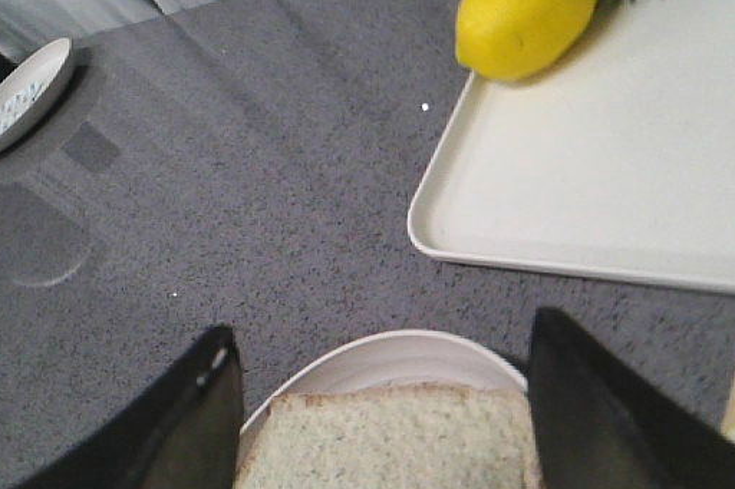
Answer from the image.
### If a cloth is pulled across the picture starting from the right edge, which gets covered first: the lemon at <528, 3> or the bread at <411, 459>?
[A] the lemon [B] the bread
A

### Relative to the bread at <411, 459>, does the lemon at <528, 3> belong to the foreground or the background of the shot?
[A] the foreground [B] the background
B

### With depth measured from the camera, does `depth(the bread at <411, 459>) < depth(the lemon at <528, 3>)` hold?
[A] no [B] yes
B

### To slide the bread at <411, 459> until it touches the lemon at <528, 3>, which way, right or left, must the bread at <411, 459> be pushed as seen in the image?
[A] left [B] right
B

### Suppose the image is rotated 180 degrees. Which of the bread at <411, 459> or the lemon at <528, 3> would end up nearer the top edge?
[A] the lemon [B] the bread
B

